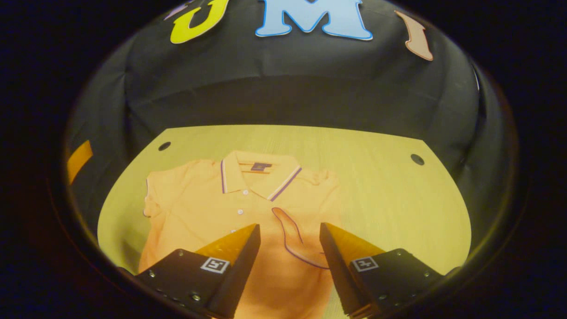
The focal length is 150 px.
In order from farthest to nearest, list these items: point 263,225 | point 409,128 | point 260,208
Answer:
point 409,128 → point 260,208 → point 263,225

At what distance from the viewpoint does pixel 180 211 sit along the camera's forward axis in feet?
0.69

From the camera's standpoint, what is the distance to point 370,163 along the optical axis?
312mm

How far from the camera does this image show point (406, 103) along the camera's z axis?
1.146ft

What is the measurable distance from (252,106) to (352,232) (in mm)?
468

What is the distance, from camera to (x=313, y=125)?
18.56 inches

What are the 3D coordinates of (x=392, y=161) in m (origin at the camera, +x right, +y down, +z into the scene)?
(0.289, 0.003, 0.315)

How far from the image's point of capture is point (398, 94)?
33.8 centimetres

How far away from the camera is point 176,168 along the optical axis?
30.8cm

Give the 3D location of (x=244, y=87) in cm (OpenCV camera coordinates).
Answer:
(-12.7, -25.9, 41.0)

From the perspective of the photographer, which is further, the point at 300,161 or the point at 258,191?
the point at 300,161

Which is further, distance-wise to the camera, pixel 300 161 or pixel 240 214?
pixel 300 161

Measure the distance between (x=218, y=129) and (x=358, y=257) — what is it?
51.4 cm

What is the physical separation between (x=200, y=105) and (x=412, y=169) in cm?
72.6

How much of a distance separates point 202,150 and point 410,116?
0.71 m

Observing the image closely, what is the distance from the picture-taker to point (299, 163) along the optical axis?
0.32m

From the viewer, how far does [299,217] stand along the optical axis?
197mm
